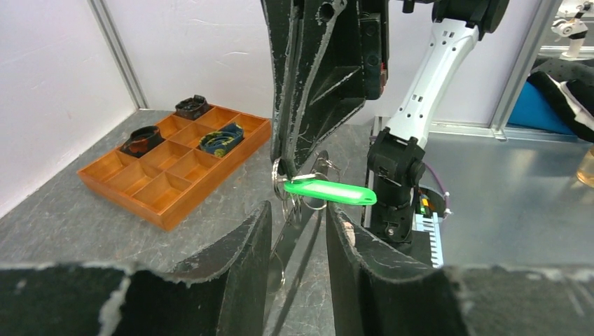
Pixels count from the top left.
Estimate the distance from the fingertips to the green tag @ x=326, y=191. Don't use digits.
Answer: Two centimetres.
